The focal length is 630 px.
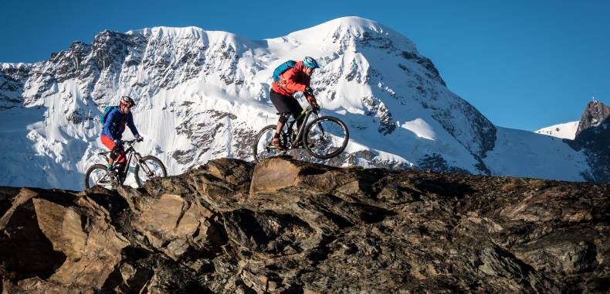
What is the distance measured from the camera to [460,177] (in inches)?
756

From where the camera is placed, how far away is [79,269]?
1989 centimetres

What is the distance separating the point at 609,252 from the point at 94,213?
1534 cm

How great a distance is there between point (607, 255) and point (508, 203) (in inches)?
117

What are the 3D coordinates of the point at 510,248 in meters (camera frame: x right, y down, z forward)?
(4.85, 2.40, 14.84)

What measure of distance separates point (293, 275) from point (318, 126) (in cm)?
647

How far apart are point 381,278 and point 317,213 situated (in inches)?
107

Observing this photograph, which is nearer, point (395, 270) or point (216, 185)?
point (395, 270)

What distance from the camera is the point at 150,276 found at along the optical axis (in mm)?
18547

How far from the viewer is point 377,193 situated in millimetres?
17766

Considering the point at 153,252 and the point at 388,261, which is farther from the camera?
the point at 153,252

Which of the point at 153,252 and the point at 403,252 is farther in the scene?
the point at 153,252

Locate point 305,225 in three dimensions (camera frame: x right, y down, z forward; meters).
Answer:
(0.01, 2.15, 17.23)

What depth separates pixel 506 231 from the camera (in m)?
15.1

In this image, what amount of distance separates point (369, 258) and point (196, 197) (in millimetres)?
6253

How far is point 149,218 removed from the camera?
1986 cm

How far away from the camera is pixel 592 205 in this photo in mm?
15008

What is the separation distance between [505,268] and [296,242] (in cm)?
550

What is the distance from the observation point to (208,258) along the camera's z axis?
18.4m

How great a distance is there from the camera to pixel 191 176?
2081 centimetres

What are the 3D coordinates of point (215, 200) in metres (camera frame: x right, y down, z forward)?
(-2.77, 1.65, 19.30)
